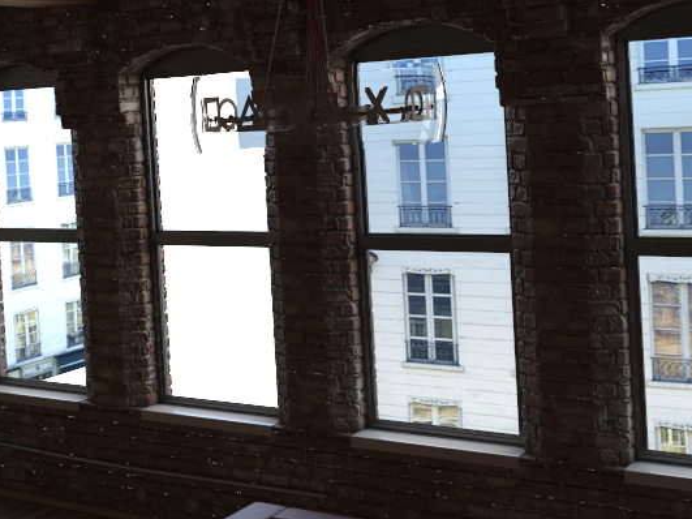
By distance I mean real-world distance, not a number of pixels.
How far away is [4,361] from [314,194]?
2.91 m

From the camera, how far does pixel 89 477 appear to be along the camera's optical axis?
7.34m

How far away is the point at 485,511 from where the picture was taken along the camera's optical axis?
5927 mm

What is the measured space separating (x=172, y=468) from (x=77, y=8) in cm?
277

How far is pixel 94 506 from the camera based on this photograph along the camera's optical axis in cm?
734

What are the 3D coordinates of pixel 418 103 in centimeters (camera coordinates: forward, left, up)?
(335, -21, 45)

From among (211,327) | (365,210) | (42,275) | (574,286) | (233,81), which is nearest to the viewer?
(233,81)

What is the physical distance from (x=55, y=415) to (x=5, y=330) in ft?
2.55

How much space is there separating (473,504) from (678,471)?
1.04m

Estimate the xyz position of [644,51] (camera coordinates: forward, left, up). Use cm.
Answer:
(536, -139, 97)

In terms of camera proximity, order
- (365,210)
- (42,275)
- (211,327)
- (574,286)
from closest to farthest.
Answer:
1. (574,286)
2. (365,210)
3. (211,327)
4. (42,275)

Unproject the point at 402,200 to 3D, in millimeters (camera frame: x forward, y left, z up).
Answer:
(6137, -296, 316)

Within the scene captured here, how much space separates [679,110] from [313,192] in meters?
1.94

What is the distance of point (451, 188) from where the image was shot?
5980 millimetres

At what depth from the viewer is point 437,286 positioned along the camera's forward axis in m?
6.08

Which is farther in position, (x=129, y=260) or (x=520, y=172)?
(x=129, y=260)

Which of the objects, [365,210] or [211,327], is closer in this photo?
[365,210]

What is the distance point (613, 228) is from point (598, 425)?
0.93m

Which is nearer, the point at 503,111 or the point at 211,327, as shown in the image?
the point at 503,111

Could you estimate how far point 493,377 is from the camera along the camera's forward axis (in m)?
5.99

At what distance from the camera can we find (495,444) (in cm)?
600

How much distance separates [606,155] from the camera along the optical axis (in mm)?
5392

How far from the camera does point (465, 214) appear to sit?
5.96 m
